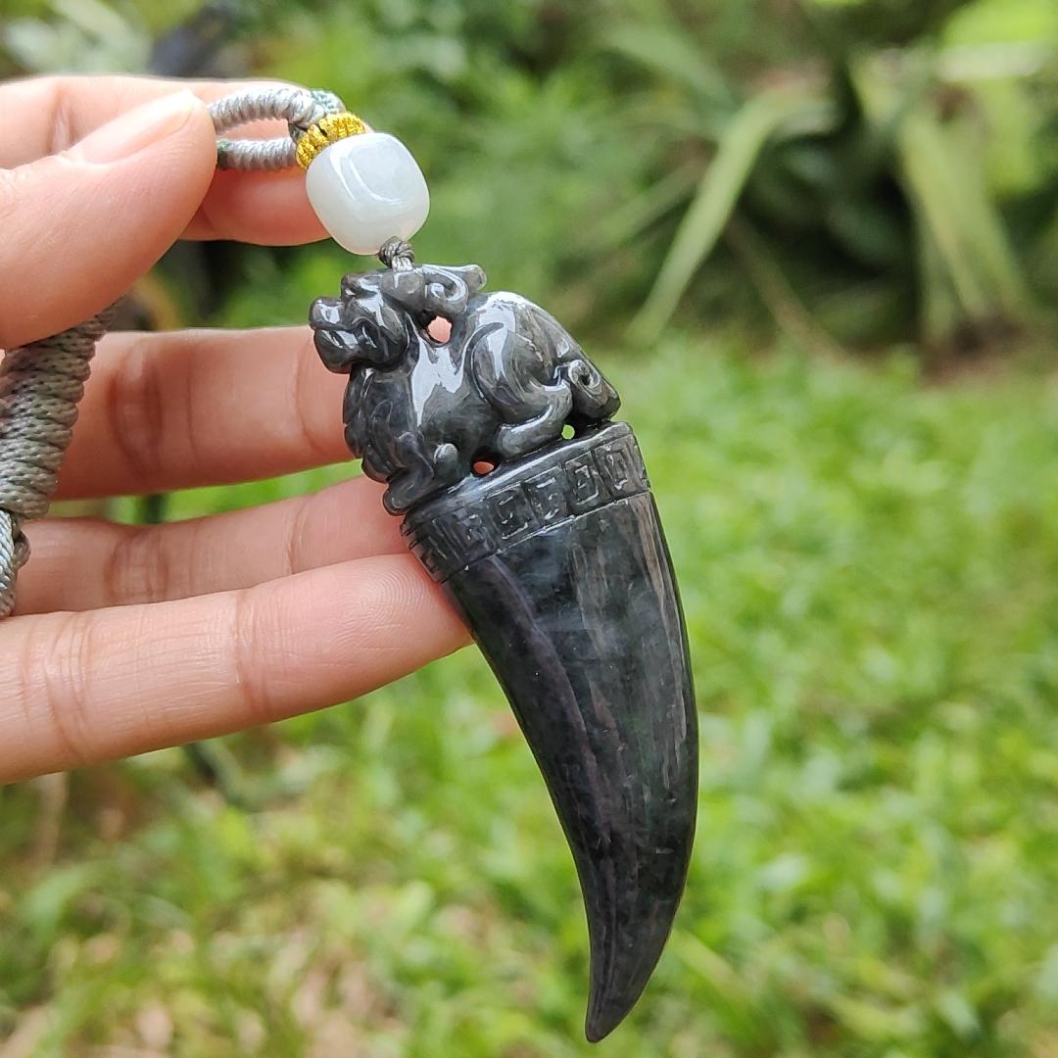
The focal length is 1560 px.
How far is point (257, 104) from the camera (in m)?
0.157
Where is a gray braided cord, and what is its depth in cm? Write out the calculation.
Position in the image: (264, 109)
Endpoints: (216, 145), (336, 96)
Span in pixels = √((336 - 216)² + (145 - 96)²) = 130 px
True span ≈ 1.3 cm
Distance = focal length · true span / span in pixels = 1560 · 1.3 / 130 = 15.6 cm
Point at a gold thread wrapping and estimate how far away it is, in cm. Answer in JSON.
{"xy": [327, 134], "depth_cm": 15.2}
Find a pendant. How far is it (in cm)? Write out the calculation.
Position in the image: (528, 541)
Endpoints: (351, 116), (668, 935)
Span in pixels = √((668 - 351)² + (935 - 116)²) = 878 px
True span ≈ 8.2 cm
Distance = focal length · true span / span in pixels = 1560 · 8.2 / 878 = 14.6 cm
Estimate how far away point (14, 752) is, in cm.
15.0
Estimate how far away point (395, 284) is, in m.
0.145
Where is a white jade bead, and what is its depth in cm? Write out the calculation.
Position in the image: (367, 190)
Endpoints: (312, 160), (422, 223)
Span in pixels = √((422 - 312)² + (223 - 160)²) = 127 px
True span ≈ 1.2 cm
Distance = focal length · true span / span in pixels = 1560 · 1.2 / 127 = 14.7 cm
